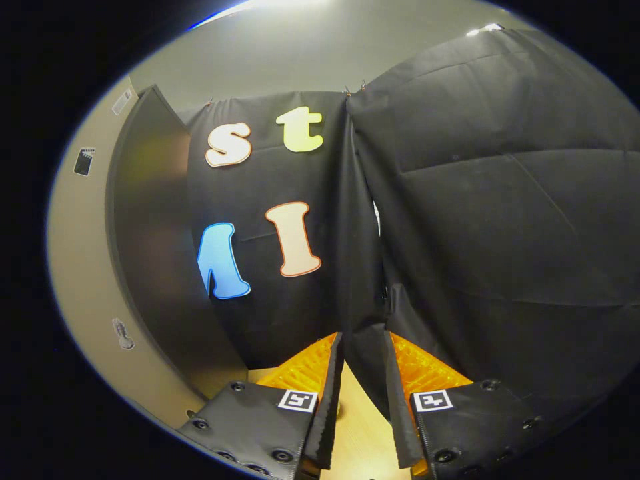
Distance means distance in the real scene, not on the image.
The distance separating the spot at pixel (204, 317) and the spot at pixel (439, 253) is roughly 0.638 m.
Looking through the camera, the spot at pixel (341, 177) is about 0.859 m away.
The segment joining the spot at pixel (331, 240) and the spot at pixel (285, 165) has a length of 0.392 m.
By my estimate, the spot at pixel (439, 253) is 0.509 m from the camera.
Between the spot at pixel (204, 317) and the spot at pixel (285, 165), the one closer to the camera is the spot at pixel (204, 317).
